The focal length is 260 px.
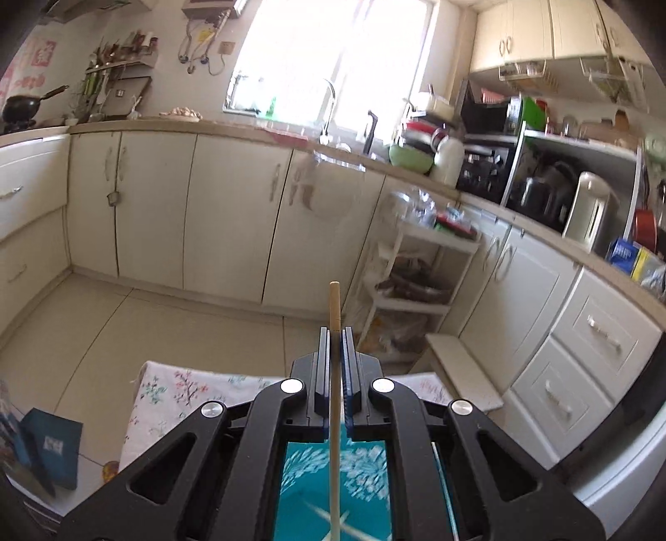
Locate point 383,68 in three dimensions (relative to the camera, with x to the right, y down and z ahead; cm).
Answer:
(33.1, -127.1, 121.2)

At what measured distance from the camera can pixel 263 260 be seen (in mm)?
1026

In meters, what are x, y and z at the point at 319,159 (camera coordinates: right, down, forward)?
(-0.037, -0.356, 0.768)

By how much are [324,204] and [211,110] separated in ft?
3.286

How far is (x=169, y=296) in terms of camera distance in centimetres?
104.2

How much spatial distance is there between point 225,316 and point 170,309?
0.266 m

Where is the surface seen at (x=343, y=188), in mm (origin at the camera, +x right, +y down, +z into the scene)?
(40, -273, 822)

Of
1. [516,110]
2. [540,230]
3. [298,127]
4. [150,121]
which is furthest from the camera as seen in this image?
[298,127]

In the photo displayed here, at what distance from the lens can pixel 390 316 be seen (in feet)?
3.493

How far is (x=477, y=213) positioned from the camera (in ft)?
3.004

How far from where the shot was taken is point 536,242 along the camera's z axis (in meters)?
0.632

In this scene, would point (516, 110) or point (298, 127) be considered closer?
point (516, 110)

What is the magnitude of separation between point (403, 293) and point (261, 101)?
50.77 inches

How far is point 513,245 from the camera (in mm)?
727

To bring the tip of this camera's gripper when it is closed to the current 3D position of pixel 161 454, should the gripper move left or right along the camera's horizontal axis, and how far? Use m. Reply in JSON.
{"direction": "left", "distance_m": 0.047}

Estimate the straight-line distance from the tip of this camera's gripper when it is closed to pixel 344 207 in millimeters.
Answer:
779

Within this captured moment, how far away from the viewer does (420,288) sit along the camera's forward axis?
896 millimetres

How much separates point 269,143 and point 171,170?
1.301ft

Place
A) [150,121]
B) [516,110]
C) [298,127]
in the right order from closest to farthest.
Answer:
[150,121] < [516,110] < [298,127]

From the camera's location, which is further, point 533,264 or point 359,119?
point 359,119

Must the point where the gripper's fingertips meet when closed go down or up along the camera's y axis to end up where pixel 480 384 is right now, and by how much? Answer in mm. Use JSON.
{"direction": "down", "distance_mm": 348}

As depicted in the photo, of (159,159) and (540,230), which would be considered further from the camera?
(159,159)

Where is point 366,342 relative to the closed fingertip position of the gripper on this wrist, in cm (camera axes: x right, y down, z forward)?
(14.4, 25.9, 88.4)

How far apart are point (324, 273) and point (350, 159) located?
484 millimetres

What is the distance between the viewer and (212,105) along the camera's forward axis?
1129mm

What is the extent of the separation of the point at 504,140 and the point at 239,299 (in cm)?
149.9

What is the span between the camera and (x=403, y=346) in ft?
3.460
